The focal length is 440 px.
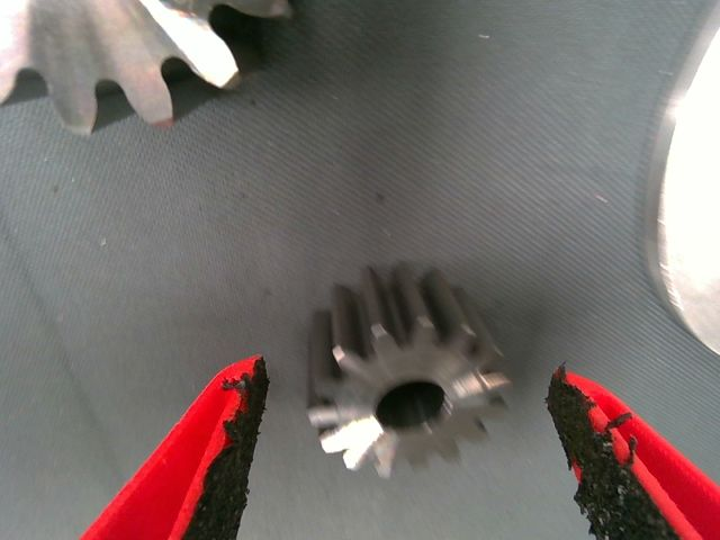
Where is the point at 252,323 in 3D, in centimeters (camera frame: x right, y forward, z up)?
(-2.8, 10.9, -1.2)

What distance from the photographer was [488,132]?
0.092m

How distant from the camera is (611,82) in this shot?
9.0cm

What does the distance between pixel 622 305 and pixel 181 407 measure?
0.406ft

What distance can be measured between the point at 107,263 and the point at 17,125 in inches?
1.22

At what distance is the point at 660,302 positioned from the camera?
0.393ft

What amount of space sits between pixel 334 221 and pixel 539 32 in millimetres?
55

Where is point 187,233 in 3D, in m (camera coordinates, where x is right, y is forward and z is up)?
(-0.039, 0.096, 0.009)

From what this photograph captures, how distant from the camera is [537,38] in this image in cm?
8.5

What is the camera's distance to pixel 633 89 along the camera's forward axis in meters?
0.091

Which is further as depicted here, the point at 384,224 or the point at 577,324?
the point at 577,324

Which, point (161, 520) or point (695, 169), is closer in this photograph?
point (161, 520)

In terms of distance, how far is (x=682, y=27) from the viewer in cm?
8.6

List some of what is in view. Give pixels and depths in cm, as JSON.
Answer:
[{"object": "smaller gear", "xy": [396, 363], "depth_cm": 8.6}, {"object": "larger gear", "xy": [107, 51], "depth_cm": 5.3}, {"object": "dark mat", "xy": [450, 147], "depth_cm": 9.3}]

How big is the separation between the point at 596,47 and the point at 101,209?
0.349ft

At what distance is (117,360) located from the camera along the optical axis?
0.110 meters

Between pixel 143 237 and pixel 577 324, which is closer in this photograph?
pixel 143 237

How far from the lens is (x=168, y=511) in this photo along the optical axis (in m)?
0.062
